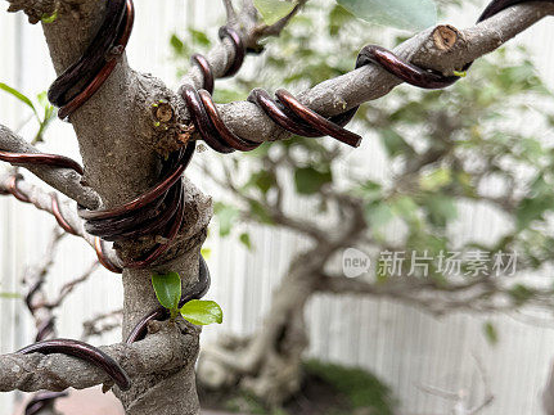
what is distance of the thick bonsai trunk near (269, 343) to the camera Its depth is about 2.33 m.
